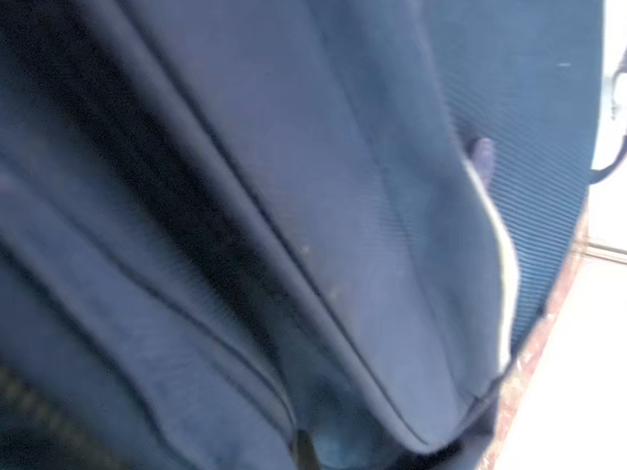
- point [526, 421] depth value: 734 millimeters.
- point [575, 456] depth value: 680 millimeters.
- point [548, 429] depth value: 714 millimeters.
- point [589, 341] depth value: 755 millimeters.
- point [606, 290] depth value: 784 millimeters.
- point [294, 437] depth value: 83 millimeters.
